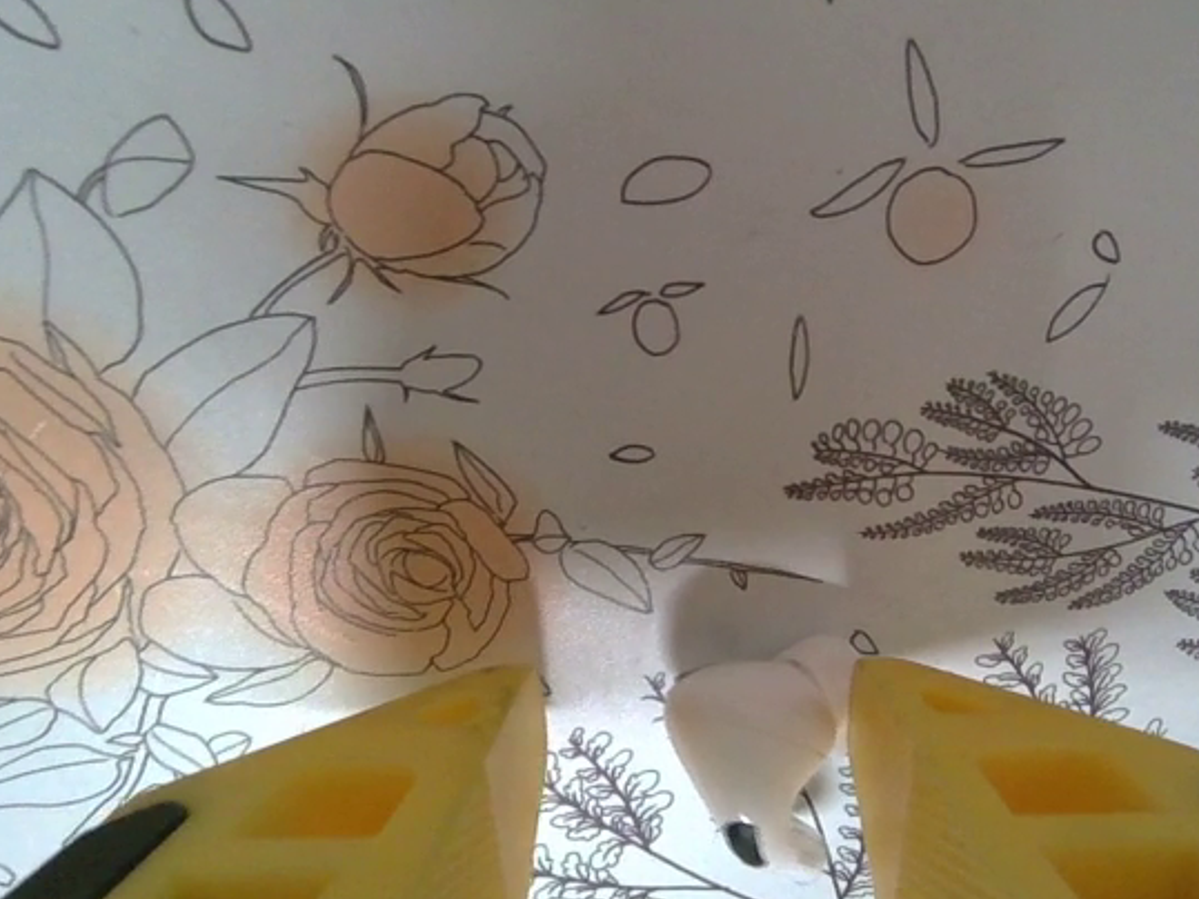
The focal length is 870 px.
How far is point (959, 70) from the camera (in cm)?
7.9
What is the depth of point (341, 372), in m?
0.08
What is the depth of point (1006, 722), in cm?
7.4
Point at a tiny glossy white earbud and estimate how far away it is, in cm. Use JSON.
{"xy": [757, 726], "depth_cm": 9.5}
